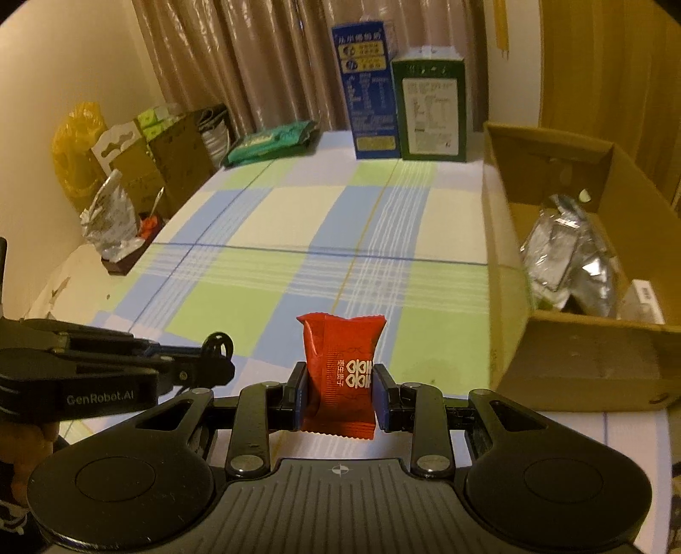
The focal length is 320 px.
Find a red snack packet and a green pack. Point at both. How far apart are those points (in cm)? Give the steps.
Red snack packet: at (339, 347), depth ≈ 14.2 cm
Green pack: at (292, 139), depth ≈ 64.3 cm
Difference in the image plane ≈ 38.3 cm
Depth difference = 64.3 − 14.2 = 50.1 cm
Distance = √(difference in the image plane² + depth difference²) = √(38.3² + 50.1²) = 63.1 cm
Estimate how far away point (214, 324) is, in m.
0.378
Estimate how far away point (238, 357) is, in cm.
33.7
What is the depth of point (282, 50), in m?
1.205
